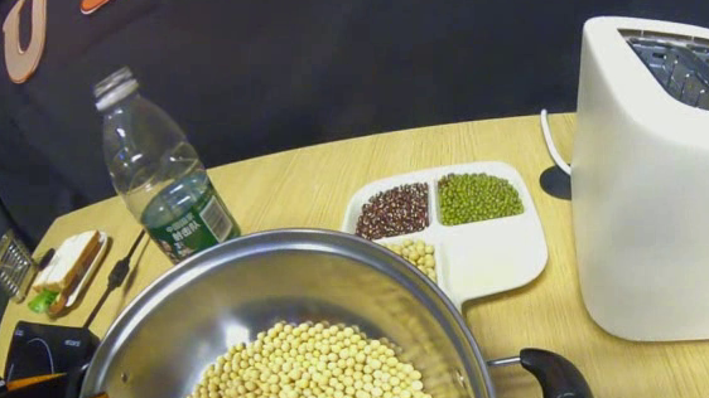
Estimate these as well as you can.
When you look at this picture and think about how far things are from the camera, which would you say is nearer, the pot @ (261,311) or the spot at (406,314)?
The spot at (406,314) sits closer.

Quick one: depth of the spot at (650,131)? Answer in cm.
10.6cm from the camera.

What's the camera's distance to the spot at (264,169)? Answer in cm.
50.5cm, roughly.

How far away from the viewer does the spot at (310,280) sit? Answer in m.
The spot at (310,280) sits about 0.248m away.

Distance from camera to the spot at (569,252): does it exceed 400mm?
Nope

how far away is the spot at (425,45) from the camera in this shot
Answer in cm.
I'd say 44.4cm.

